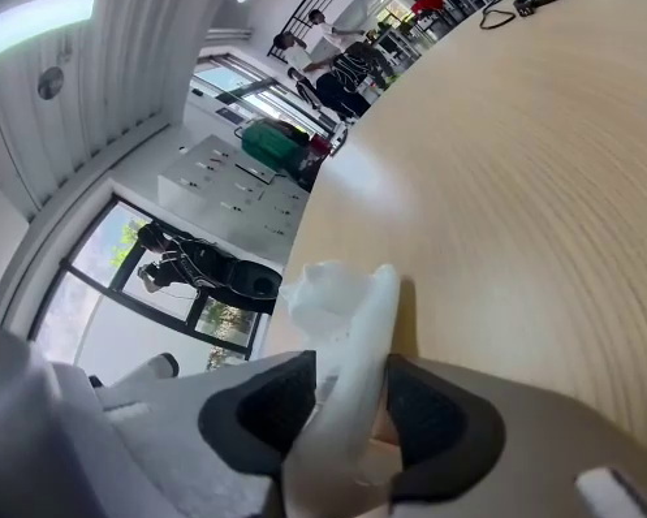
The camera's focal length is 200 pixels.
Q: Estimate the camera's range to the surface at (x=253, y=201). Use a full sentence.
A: The camera's distance to the surface at (x=253, y=201) comes out to 1.81 m.
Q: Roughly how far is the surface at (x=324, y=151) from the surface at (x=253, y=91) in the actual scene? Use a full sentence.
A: The vector from the surface at (x=324, y=151) to the surface at (x=253, y=91) has a length of 2.76 m.
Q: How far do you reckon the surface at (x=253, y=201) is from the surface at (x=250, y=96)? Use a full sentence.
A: The distance separating the surface at (x=253, y=201) and the surface at (x=250, y=96) is roughly 3.94 m.
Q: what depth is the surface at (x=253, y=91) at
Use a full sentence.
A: Relative to the camera, the surface at (x=253, y=91) sits at a depth of 3.86 m.
